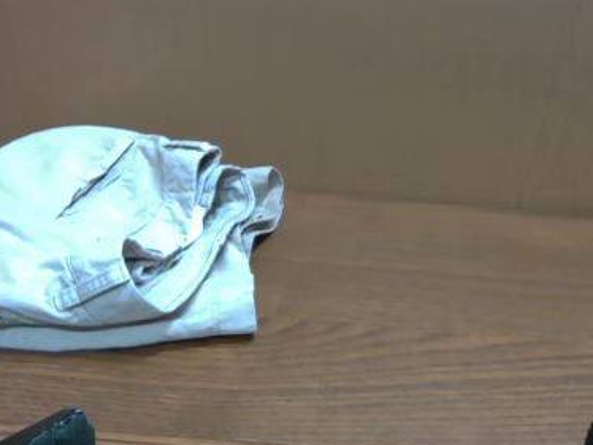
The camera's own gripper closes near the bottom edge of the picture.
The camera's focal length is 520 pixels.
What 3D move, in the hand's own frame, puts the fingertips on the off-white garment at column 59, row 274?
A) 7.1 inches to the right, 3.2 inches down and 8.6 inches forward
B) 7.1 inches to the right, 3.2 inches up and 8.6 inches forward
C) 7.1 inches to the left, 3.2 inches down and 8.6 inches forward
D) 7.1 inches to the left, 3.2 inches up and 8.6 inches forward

C

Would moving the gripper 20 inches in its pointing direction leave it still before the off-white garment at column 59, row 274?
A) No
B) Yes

A

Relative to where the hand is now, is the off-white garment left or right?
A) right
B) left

B

